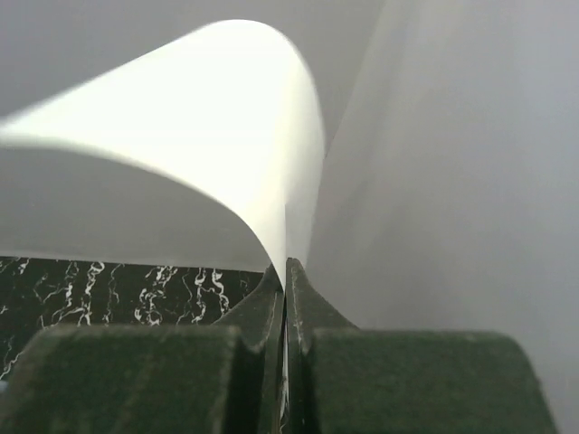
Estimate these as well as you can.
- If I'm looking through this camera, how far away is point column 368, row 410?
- ~2.9 centimetres
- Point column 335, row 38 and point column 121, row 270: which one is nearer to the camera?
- point column 335, row 38
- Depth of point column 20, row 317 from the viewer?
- ~62.9 centimetres
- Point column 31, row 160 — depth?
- ~61.9 centimetres
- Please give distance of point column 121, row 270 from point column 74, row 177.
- ~22.5 centimetres
